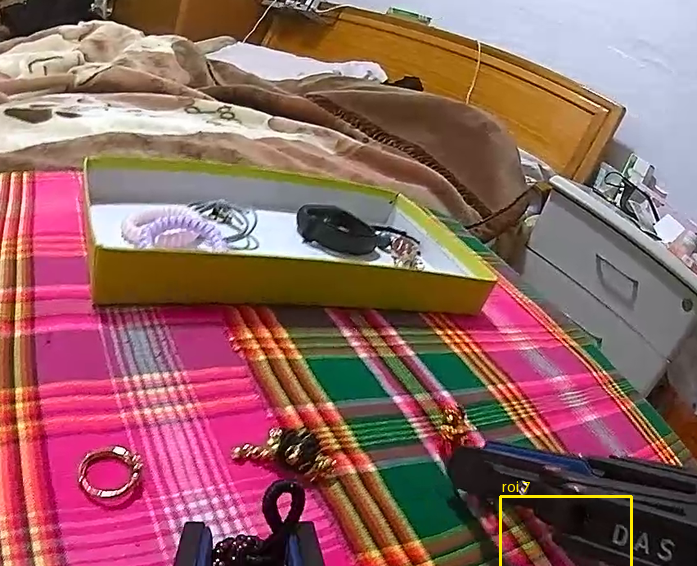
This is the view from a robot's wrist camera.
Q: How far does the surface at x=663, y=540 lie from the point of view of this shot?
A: 10.5 centimetres
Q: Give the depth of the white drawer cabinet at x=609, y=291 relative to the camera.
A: 91.8 centimetres
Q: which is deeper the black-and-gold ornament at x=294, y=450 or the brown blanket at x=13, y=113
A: The brown blanket
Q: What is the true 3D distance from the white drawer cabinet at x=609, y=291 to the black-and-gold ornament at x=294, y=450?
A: 92.0 centimetres
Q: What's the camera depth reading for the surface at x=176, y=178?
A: 36.9 centimetres
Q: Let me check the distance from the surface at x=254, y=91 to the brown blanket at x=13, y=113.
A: 60.5 centimetres
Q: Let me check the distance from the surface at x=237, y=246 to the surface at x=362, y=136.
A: 79.1 centimetres
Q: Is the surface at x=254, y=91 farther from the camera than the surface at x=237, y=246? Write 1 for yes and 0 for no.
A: 1
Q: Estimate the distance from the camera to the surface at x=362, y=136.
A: 106.1 centimetres
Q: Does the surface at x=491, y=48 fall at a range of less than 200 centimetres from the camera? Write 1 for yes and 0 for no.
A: 1
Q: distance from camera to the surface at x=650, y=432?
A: 34.5 centimetres
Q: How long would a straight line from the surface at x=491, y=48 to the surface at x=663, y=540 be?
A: 160.3 centimetres
